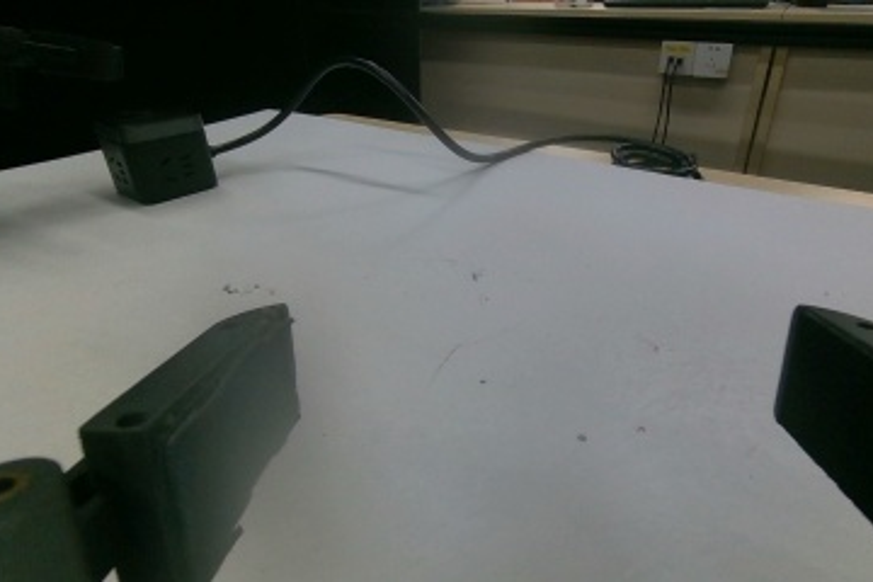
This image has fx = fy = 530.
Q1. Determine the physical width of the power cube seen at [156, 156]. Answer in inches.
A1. Approximately 2.9 in.

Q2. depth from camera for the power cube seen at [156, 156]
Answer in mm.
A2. Approximately 376 mm.

